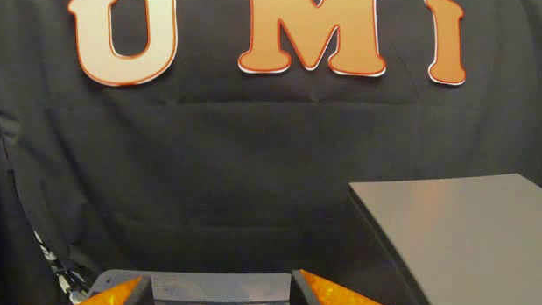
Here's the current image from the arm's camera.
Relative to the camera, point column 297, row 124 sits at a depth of 69.6cm.
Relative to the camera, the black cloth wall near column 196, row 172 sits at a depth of 71.6cm.
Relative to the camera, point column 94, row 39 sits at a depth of 56.7cm.
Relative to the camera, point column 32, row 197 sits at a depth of 60.2cm.
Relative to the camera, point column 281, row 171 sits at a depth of 73.5cm.
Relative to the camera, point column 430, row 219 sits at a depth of 29.9cm.
